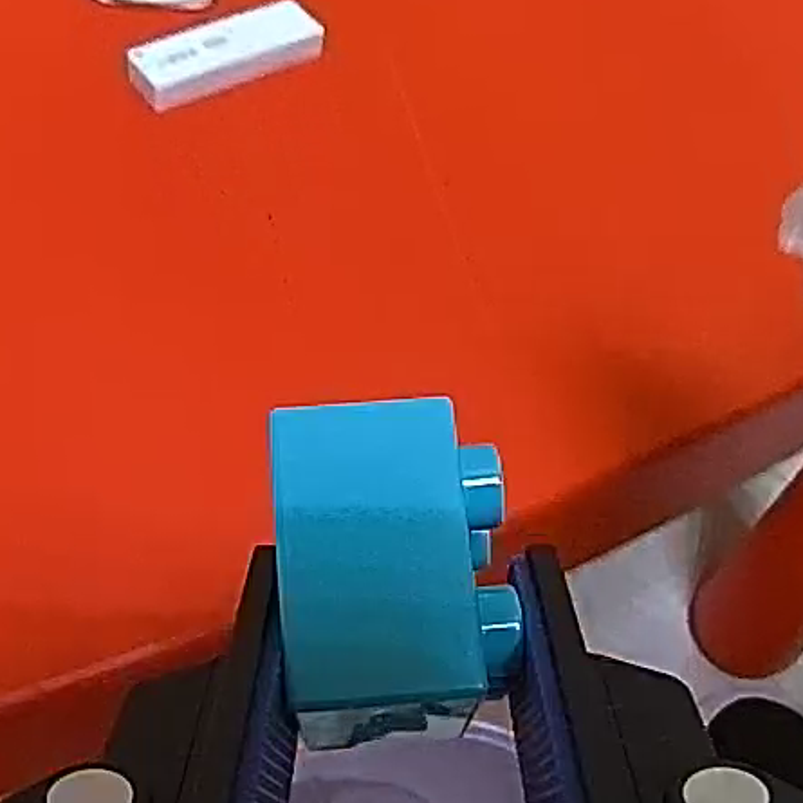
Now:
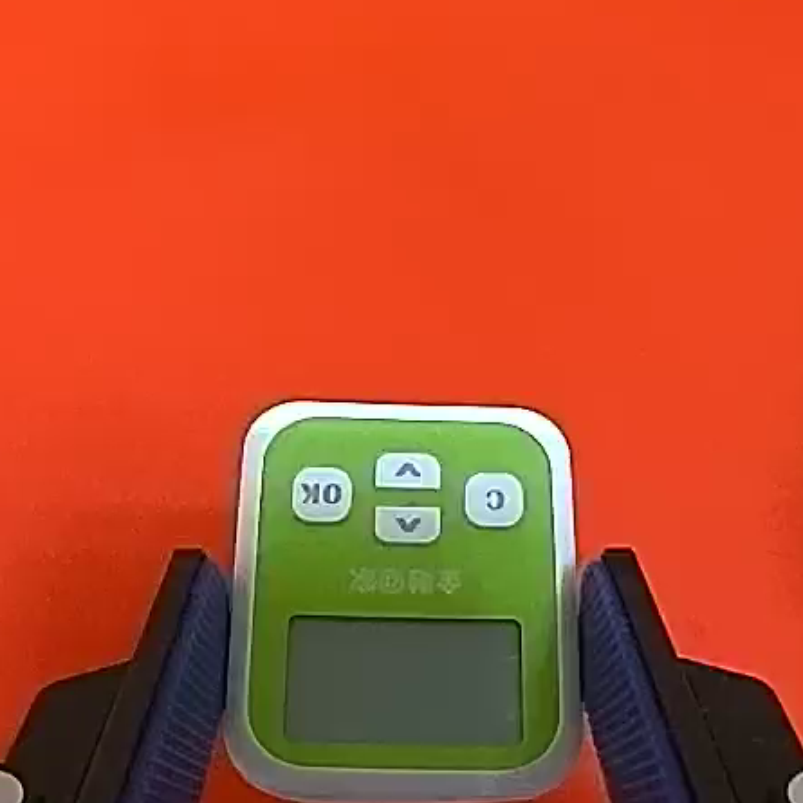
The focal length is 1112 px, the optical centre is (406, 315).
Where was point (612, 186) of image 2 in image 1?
out of view
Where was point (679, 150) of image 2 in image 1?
out of view
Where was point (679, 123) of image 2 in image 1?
out of view
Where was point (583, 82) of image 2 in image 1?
out of view
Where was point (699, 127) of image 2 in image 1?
out of view
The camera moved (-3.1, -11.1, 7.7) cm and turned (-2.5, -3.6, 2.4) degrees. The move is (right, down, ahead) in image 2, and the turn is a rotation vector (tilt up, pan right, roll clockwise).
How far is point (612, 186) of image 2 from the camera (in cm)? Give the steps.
Match in image 1: out of view, so can't triangulate
Depth ≈ 29.2 cm
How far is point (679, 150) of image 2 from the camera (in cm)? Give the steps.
Match in image 1: out of view, so can't triangulate
Depth ≈ 30.3 cm
